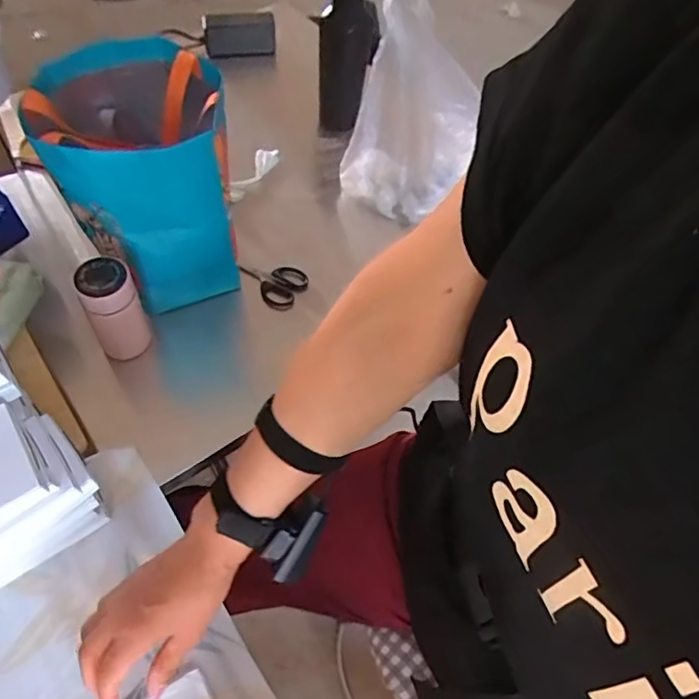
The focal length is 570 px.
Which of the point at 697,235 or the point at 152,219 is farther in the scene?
the point at 152,219

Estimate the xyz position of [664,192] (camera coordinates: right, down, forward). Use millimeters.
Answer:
(107, -53, 212)

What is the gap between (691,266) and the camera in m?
0.202

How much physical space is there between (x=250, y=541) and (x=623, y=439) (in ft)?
0.955

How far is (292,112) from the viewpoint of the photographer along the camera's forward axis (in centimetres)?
123.1

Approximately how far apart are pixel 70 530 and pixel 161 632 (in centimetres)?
16.7

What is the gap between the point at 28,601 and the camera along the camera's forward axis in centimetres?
49.2

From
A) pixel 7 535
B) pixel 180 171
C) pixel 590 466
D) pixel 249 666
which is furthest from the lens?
pixel 180 171

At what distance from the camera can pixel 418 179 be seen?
0.861 meters

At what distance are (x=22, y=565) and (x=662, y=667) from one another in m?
0.513

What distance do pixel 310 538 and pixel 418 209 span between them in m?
0.574

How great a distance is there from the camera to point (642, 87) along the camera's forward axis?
216 mm

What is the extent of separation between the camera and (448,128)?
82.0 centimetres

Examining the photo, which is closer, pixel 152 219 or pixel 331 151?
pixel 152 219

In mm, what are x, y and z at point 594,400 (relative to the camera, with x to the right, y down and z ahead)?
(96, 21, 236)

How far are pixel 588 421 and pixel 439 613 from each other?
23.7 cm

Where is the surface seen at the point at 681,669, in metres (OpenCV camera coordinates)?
(0.119, 0.116, 0.207)

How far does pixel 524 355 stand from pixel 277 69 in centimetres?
109.9

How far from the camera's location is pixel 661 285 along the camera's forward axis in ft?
0.693

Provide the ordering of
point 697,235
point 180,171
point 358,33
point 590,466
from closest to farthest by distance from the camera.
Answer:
point 697,235
point 590,466
point 180,171
point 358,33

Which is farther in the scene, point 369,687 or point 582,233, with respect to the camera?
point 369,687

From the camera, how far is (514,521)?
288 mm

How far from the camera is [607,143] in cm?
23.0
